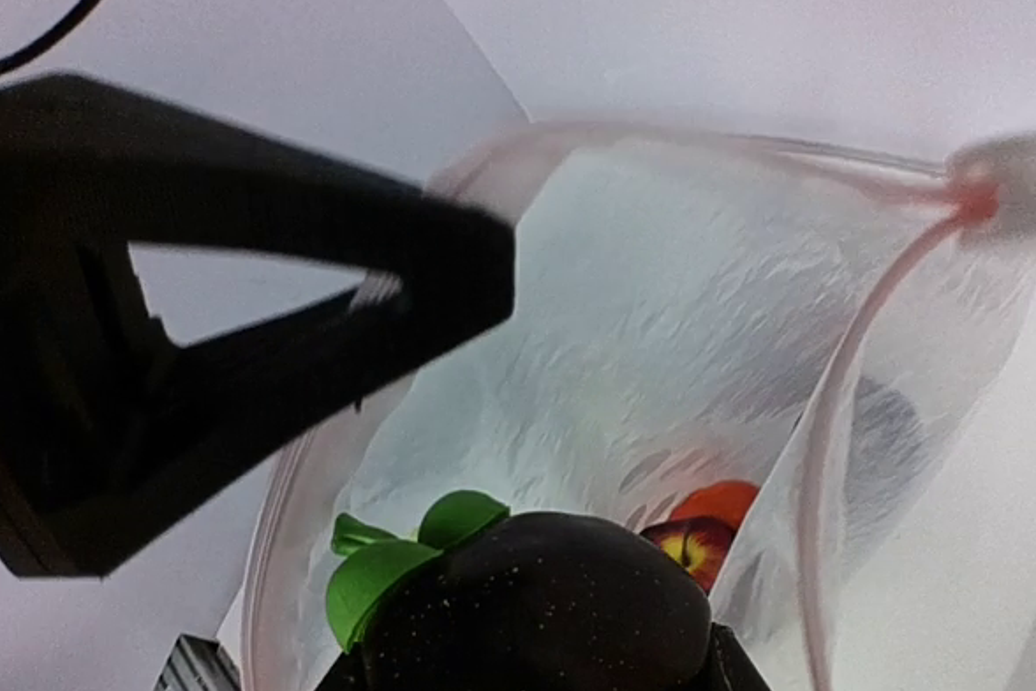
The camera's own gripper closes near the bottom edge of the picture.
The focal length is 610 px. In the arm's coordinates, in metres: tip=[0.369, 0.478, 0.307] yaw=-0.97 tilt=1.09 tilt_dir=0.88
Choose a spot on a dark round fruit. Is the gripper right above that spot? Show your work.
Dark round fruit: at (534, 658)
Spot straight below the gripper: (531, 673)
Error right in the picture ≈ 0.011 m
Error up in the picture ≈ 0.001 m
Picture right, in the arm's axes = (cos(yaw), sin(yaw)) = (cos(-0.97), sin(-0.97)) = (0.565, -0.825)
Picture up, in the arm's axes = (-sin(yaw), cos(yaw)) = (0.825, 0.565)
Move = error right × picture right + error up × picture up = 0.011 × (0.565, -0.825) + 0.001 × (0.825, 0.565) = (0.007, -0.009) m
Target = tip + move = (0.369, 0.478) + (0.007, -0.009) = (0.376, 0.469) m
Distance to move = √(0.007² + (-0.009)²) = 0.011 m
Lined up (within 0.02 m)? 0.011 < 0.02, so yes
